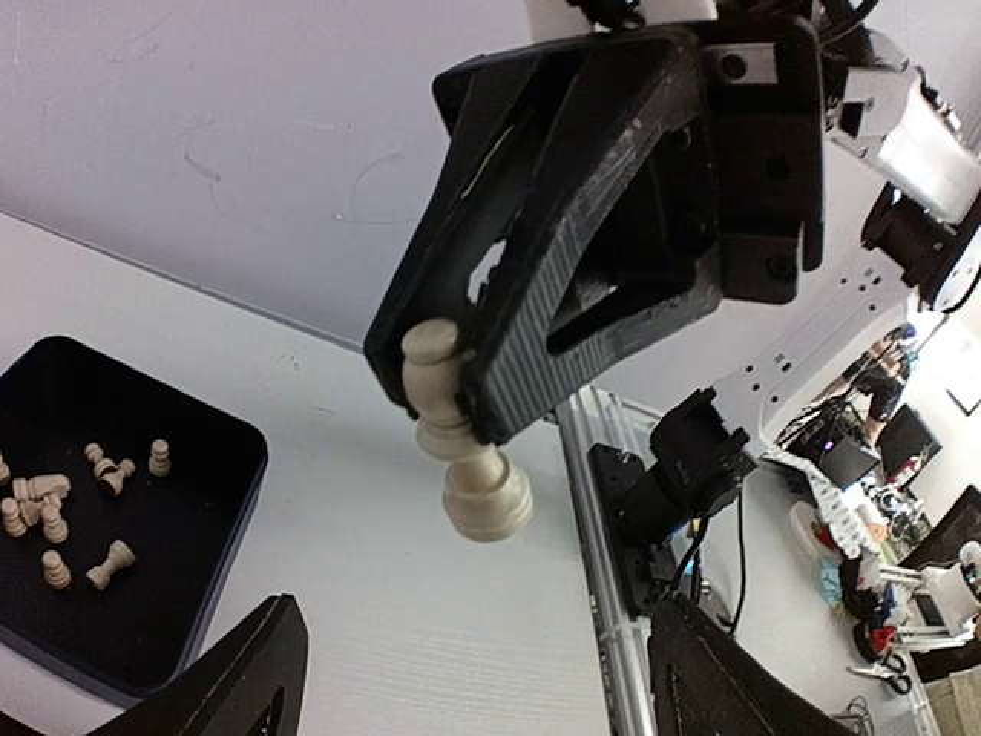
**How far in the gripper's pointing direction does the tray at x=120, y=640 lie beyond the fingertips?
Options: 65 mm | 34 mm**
65 mm

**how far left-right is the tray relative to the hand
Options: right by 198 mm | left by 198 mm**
left by 198 mm

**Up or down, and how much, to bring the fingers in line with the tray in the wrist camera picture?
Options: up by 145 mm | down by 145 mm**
down by 145 mm

